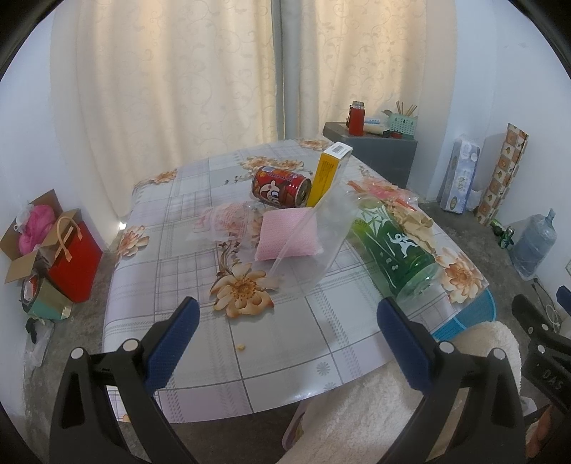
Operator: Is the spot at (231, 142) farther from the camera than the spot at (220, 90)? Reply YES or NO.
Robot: YES
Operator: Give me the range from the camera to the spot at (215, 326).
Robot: The spot at (215, 326) sits about 22.5 centimeters away.
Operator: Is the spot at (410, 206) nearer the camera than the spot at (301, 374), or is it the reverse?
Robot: Closer: the spot at (301, 374)
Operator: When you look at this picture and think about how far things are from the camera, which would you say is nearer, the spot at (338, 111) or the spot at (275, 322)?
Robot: The spot at (275, 322) is nearer.
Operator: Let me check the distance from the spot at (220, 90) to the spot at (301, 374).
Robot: About 108.3 centimeters.
